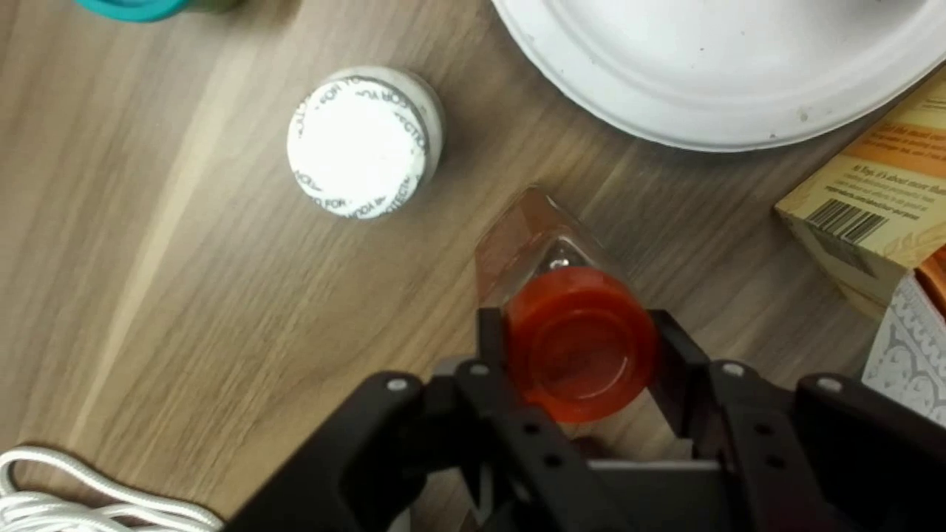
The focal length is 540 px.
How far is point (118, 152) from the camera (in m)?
0.234
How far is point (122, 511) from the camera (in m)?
0.292
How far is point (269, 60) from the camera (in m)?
0.222
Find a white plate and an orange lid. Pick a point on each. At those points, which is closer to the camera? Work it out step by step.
White plate: at (711, 74), depth: about 22.1 cm
Orange lid: at (582, 333), depth: about 14.6 cm
Compare the depths: 14.6 < 22.1
Closer: orange lid
